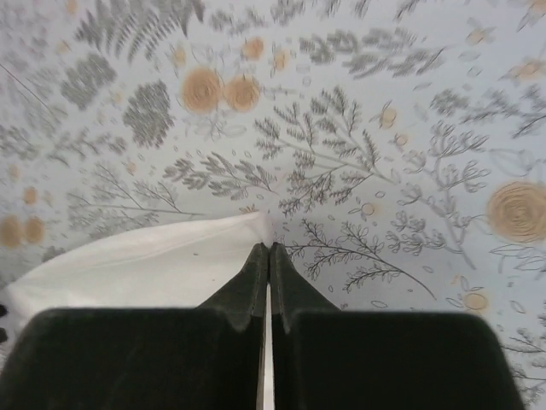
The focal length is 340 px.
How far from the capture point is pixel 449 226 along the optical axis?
229 millimetres

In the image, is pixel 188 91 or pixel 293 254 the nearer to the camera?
pixel 293 254

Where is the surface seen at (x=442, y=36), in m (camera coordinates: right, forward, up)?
(0.118, 0.231, 0.120)

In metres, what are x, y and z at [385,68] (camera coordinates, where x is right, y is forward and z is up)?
(0.082, 0.243, 0.102)

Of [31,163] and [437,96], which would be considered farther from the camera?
[31,163]

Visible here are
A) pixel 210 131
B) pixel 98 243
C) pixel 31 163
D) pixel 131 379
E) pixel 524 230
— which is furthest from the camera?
pixel 31 163

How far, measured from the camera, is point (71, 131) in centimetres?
35.0

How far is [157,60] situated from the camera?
1.026ft

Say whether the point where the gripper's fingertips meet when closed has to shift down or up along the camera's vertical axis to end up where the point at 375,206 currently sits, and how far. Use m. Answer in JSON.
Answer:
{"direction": "up", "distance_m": 0.021}

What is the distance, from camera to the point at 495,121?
0.721 ft

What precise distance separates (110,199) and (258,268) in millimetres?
273

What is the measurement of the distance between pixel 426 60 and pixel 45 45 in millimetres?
388

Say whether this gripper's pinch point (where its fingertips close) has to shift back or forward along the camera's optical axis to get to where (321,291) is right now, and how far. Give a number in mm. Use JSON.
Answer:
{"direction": "forward", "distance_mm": 110}

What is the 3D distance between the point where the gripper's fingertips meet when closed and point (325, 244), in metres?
0.12

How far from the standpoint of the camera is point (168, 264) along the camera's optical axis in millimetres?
306

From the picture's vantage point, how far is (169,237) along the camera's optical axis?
0.30m

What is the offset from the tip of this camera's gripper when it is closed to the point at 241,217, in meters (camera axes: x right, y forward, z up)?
(-0.026, 0.133, 0.012)

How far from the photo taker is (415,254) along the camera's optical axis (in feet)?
0.78

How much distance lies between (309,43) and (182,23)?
125 millimetres

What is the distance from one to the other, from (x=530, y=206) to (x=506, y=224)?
0.058 ft

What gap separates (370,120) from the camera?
24.7cm

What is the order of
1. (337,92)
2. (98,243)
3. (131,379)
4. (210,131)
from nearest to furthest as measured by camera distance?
1. (131,379)
2. (337,92)
3. (210,131)
4. (98,243)

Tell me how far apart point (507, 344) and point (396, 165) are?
0.14 meters

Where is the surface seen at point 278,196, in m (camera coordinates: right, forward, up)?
(0.004, 0.271, 0.010)

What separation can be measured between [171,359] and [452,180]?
9.46 inches

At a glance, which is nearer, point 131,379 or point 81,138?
point 131,379

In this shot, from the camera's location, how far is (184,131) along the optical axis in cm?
30.2
